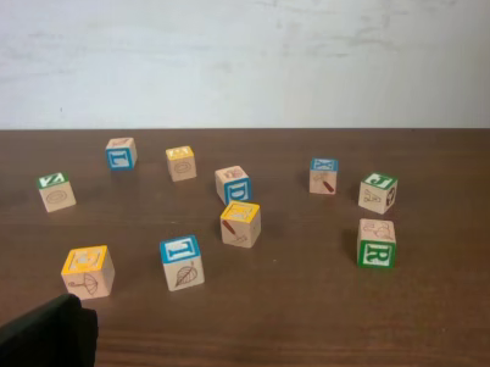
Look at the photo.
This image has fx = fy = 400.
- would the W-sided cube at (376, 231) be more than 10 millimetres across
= yes
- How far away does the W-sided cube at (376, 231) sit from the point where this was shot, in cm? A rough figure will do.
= 34
